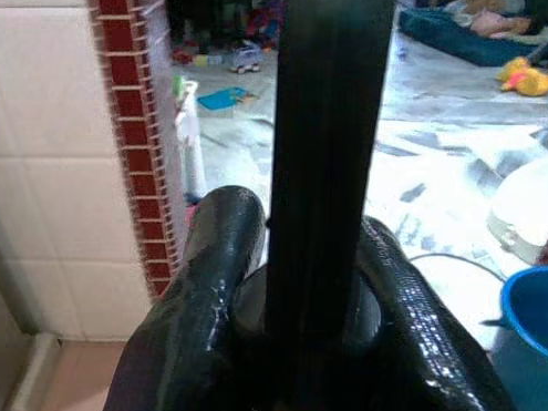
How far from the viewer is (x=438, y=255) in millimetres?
1257

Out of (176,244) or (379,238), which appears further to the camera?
(176,244)

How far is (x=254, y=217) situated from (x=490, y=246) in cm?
134.2

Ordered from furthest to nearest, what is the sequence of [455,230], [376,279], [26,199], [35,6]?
[455,230] > [26,199] > [35,6] > [376,279]

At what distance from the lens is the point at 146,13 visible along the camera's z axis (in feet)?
1.941

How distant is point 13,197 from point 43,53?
288 millimetres

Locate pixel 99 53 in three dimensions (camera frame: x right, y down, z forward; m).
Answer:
(-0.239, -0.207, 0.615)

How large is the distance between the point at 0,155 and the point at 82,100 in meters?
0.205

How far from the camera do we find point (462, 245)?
128.7 centimetres

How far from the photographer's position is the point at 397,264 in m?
0.074

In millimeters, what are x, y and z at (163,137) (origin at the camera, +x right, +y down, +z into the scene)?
(-176, -107, 718)

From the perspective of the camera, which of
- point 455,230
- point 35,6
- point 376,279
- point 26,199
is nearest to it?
point 376,279

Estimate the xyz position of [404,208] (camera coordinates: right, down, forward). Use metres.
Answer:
(0.410, 0.012, 1.439)

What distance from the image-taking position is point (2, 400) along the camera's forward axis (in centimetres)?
81.2

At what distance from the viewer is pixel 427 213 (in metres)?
1.415

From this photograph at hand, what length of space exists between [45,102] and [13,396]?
56.6 cm

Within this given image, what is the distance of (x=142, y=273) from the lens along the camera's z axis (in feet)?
2.766

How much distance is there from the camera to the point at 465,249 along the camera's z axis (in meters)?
1.273

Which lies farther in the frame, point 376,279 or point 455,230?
point 455,230

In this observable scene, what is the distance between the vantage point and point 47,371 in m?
0.898

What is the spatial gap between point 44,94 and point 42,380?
0.575 metres

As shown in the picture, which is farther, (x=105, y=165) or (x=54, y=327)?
(x=54, y=327)

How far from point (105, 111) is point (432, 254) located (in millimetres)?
947
